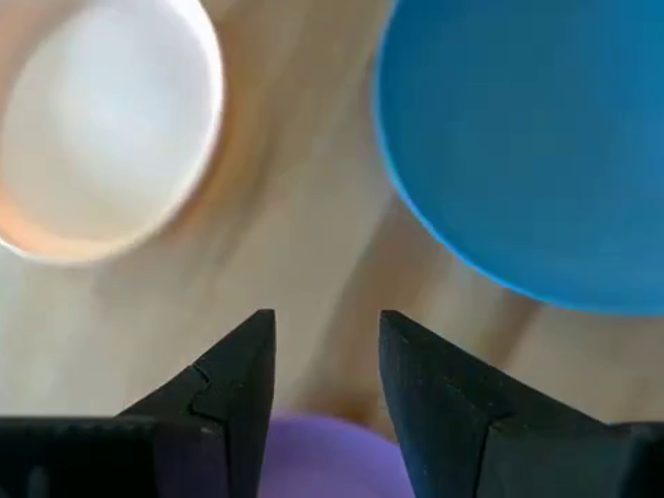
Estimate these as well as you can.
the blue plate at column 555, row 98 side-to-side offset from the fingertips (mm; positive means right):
115
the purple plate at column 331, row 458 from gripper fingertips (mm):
142
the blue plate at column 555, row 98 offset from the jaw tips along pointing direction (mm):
127
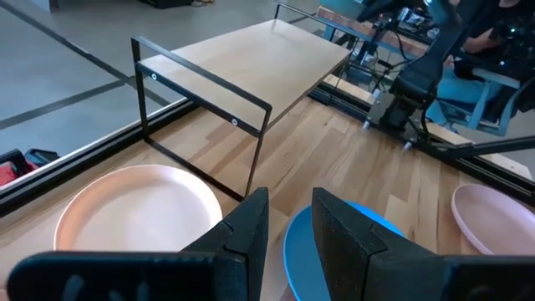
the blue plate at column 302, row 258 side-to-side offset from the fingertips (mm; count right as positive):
32
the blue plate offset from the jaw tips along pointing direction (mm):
190
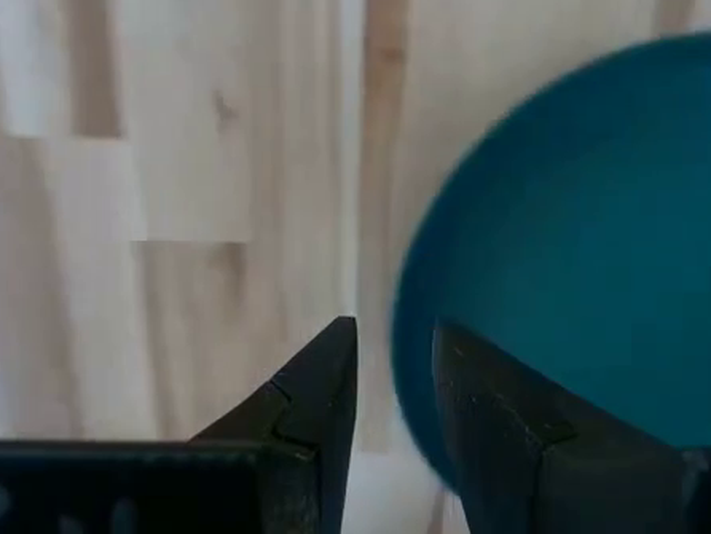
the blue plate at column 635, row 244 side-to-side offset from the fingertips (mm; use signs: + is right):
98
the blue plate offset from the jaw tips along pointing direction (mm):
91
